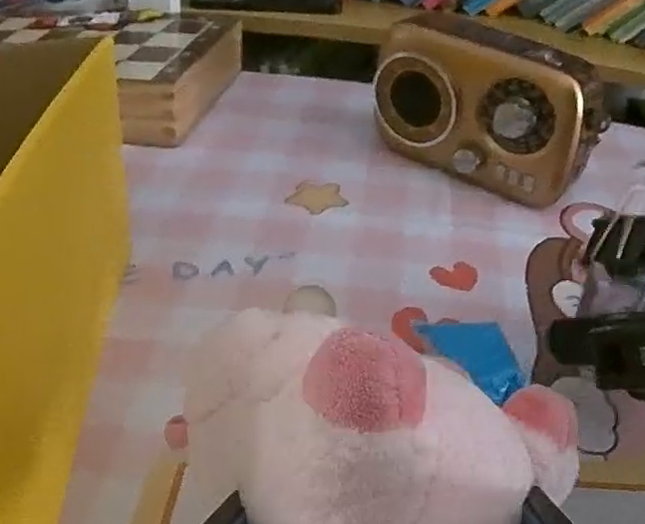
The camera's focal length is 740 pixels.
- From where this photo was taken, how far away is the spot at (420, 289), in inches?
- Around 14.3 inches.
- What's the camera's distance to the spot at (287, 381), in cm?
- Around 12.7 centimeters.
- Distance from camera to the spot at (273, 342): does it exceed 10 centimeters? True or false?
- True.
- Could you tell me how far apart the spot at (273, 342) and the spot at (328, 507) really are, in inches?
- Around 1.3 inches.
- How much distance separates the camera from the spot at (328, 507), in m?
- Around 0.116 meters.
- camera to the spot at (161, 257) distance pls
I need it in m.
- Around 0.378 meters.
